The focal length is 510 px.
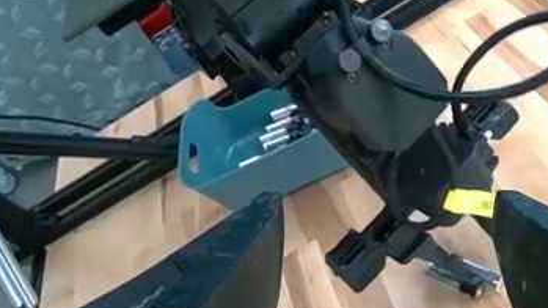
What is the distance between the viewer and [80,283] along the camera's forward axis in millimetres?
661

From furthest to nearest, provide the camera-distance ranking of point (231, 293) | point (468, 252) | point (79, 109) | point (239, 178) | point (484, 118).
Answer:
1. point (79, 109)
2. point (239, 178)
3. point (468, 252)
4. point (484, 118)
5. point (231, 293)

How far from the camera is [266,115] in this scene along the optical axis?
2.133 ft

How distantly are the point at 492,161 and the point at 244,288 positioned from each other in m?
0.311

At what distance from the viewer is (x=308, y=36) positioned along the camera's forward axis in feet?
0.909

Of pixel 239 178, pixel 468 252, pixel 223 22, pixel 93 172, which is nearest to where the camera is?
pixel 223 22

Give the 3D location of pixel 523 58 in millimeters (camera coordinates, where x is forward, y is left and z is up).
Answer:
(506, -267, 101)

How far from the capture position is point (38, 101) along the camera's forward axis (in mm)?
2380

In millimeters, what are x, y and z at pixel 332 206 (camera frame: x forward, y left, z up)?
(529, -62, -54)

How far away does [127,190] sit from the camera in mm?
718

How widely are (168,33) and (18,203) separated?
1.677 metres

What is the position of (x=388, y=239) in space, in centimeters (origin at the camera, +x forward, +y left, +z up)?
(35.7, -8.2, -6.1)

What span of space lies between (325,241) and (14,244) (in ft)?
1.474

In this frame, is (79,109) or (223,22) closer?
(223,22)

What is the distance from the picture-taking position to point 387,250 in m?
0.356

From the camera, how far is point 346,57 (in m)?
0.266

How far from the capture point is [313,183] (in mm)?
561

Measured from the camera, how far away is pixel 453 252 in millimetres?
428

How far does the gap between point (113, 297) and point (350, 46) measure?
22.3cm

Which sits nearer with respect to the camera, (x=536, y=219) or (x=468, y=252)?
(x=536, y=219)

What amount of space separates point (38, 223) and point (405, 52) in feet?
2.010

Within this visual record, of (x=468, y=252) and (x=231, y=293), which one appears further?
(x=468, y=252)

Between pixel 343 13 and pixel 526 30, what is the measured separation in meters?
0.359
